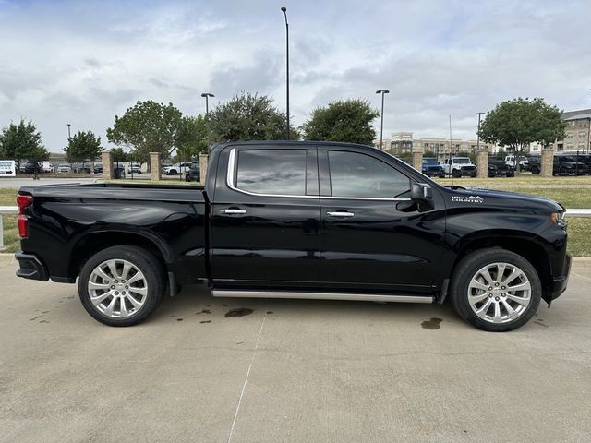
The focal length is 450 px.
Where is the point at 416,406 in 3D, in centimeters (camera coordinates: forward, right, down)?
(313, 84, 128)

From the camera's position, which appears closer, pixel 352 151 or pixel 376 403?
pixel 376 403

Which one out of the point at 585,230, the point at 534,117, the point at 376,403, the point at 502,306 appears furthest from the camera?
the point at 534,117

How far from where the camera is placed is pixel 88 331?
4.50 meters

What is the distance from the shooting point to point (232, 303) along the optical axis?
540 centimetres

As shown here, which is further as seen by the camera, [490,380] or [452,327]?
[452,327]

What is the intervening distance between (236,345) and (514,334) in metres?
2.71

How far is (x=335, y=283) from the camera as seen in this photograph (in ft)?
14.8

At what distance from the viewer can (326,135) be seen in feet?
120

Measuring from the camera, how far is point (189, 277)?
4.59 meters

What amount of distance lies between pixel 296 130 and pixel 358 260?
109 ft

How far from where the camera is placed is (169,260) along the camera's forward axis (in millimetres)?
4520

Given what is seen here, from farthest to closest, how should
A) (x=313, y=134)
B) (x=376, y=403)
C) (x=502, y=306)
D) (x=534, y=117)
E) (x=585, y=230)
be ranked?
(x=534, y=117)
(x=313, y=134)
(x=585, y=230)
(x=502, y=306)
(x=376, y=403)

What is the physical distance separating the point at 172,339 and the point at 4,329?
180cm

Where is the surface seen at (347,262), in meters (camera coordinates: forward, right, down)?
(4.41, 0.51, 0.40)

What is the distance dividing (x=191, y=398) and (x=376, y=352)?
1665 millimetres

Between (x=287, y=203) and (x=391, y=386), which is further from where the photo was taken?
(x=287, y=203)

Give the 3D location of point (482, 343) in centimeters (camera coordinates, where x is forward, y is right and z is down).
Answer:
(420, 174, 114)

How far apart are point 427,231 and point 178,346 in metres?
2.58

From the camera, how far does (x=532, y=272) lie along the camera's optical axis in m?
4.35

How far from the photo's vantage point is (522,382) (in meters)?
3.47

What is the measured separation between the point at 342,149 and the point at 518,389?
2.61m

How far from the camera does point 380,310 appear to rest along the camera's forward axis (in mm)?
5133
